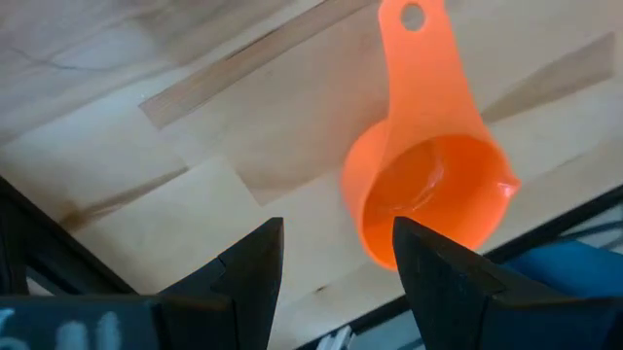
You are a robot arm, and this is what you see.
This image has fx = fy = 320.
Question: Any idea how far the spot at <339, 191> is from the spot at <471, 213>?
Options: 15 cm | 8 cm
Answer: 8 cm

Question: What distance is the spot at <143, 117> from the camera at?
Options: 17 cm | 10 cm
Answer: 17 cm

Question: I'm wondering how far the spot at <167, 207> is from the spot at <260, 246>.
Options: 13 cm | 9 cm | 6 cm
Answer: 13 cm

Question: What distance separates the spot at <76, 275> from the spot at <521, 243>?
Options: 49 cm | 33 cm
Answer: 33 cm

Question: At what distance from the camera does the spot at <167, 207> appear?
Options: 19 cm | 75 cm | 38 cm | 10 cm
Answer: 19 cm

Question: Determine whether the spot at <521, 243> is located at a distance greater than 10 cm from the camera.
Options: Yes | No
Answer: Yes

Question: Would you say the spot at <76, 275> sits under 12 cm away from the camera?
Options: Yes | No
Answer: No

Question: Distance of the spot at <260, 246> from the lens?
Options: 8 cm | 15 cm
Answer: 8 cm

